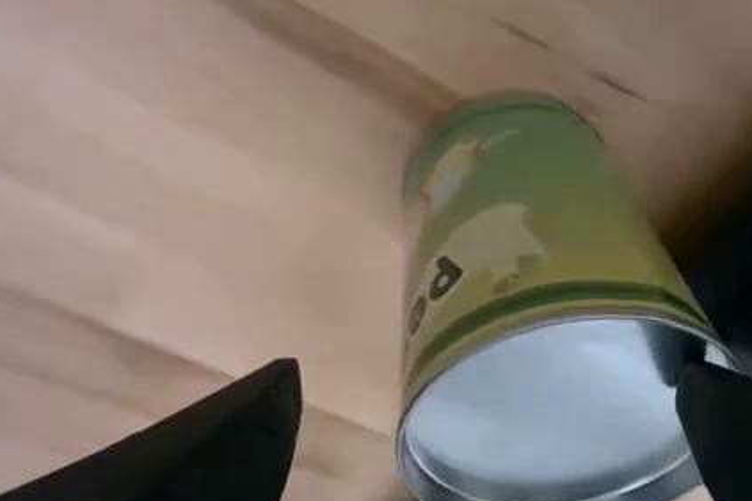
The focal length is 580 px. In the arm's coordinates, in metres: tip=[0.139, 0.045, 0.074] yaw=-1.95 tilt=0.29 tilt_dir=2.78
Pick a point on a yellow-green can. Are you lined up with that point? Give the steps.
Yellow-green can: at (528, 295)
Going straight down, the gripper lands at: (500, 378)
Gap right in the image ≈ 0.004 m
Gap up in the image ≈ 0.021 m
Image right, in the arm's axes = (cos(yaw), sin(yaw)) = (cos(-1.95), sin(-1.95)) = (-0.370, -0.929)
Image up, in the arm's axes = (-sin(yaw), cos(yaw)) = (0.929, -0.370)
Move = gap right · image right + gap up · image up = 0.004 · (-0.370, -0.929) + 0.021 · (0.929, -0.370) = (0.018, -0.011) m
Goal = tip + move = (0.139, 0.045) + (0.018, -0.011) = (0.157, 0.034) m
Length of the move = √(0.018² + (-0.011)²) = 0.021 m
Lined up (within 0.02 m)? 0.021 ≥ 0.02, so no
